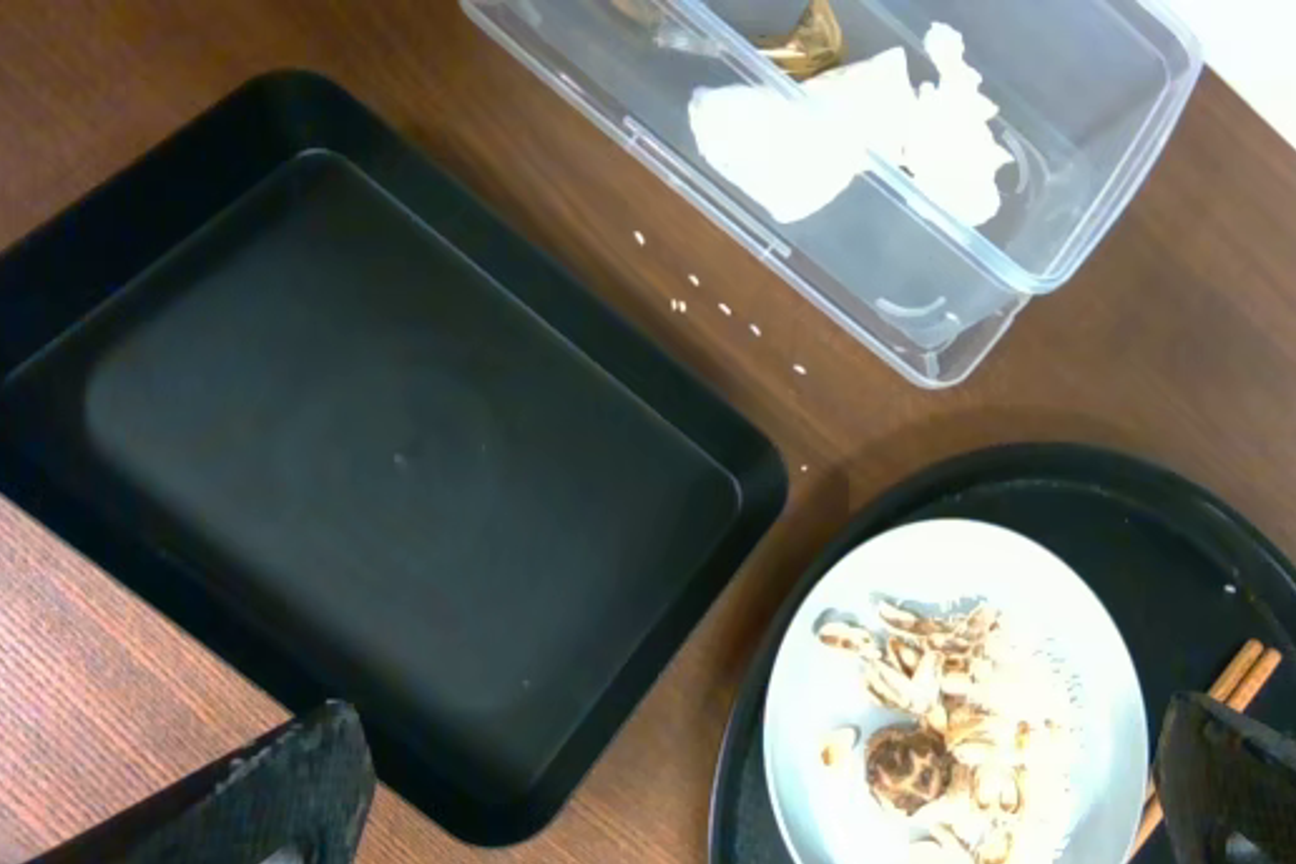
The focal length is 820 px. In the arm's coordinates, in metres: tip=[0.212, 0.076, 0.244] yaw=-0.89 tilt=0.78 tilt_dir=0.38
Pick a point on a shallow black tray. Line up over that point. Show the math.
Shallow black tray: pixel (320, 410)
Spot straight below the gripper: (587, 699)
Gap right in the image ≈ -0.114 m
Gap up in the image ≈ 0.112 m
Image right, in the arm's axes = (cos(yaw), sin(yaw)) = (cos(-0.89), sin(-0.89)) = (0.629, -0.777)
Image up, in the arm's axes = (-sin(yaw), cos(yaw)) = (0.777, 0.629)
Move = gap right · image right + gap up · image up = -0.114 · (0.629, -0.777) + 0.112 · (0.777, 0.629) = (0.015, 0.159) m
Target = tip + move = (0.212, 0.076) + (0.015, 0.159) = (0.227, 0.235) m
Distance to move = √(0.015² + 0.159²) = 0.160 m
Lined up before the move (within 0.02 m)? 0.160 ≥ 0.02, so no
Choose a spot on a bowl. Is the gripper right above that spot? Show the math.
Bowl: pixel (945, 561)
Spot straight below the gripper: (587, 699)
Gap right in the image ≈ 0.156 m
Gap up in the image ≈ 0.062 m
Image right, in the arm's axes = (cos(yaw), sin(yaw)) = (cos(-0.89), sin(-0.89)) = (0.629, -0.777)
Image up, in the arm's axes = (-sin(yaw), cos(yaw)) = (0.777, 0.629)
Move = gap right · image right + gap up · image up = 0.156 · (0.629, -0.777) + 0.062 · (0.777, 0.629) = (0.146, -0.082) m
Target = tip + move = (0.212, 0.076) + (0.146, -0.082) = (0.358, -0.006) m
Distance to move = √(0.146² + (-0.082)²) = 0.167 m
Lined up (within 0.02 m)? 0.167 ≥ 0.02, so no
